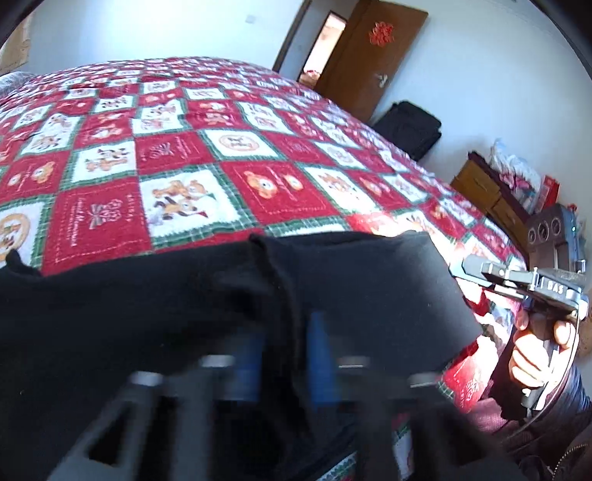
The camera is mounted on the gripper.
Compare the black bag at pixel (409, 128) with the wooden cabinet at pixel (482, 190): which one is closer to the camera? The wooden cabinet.
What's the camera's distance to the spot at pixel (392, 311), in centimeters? Approximately 15.9 centimeters.
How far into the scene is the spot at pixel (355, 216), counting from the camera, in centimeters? Approximately 25.6 centimeters.
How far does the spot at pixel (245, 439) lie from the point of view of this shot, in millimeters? Approximately 78 millimeters.
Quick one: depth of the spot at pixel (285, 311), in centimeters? Approximately 12.0 centimeters.
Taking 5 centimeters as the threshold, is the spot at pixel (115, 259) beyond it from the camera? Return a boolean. True
